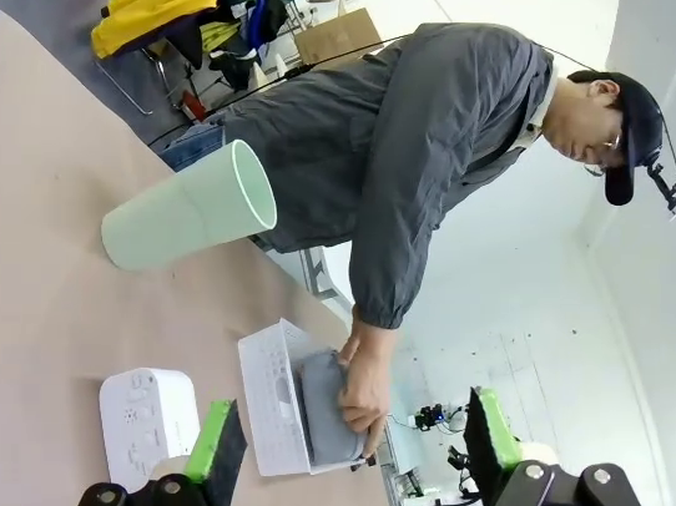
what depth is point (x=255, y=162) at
43.6 centimeters
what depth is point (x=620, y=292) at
310.6 centimeters
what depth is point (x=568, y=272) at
351.8 centimeters
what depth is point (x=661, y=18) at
186.1 centimeters
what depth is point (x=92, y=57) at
180.9 centimeters
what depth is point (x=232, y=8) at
218.3 centimeters
